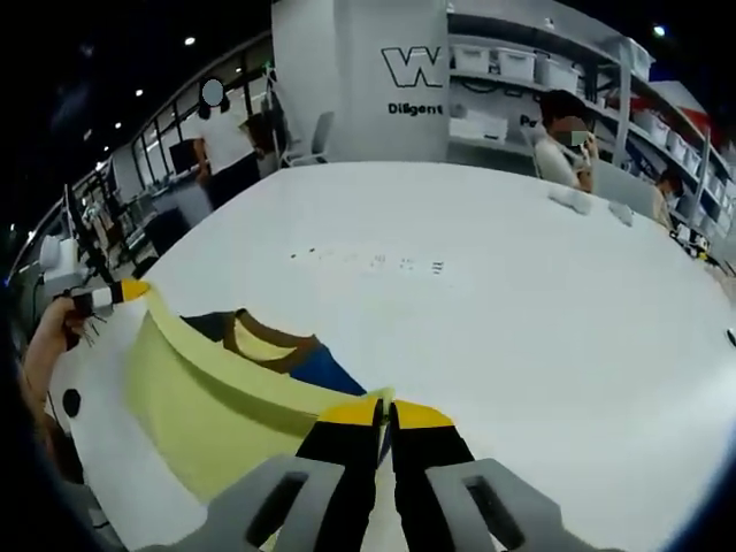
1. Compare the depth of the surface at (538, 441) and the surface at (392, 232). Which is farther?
the surface at (392, 232)
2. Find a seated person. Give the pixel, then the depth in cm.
(562, 144), 73.7 cm
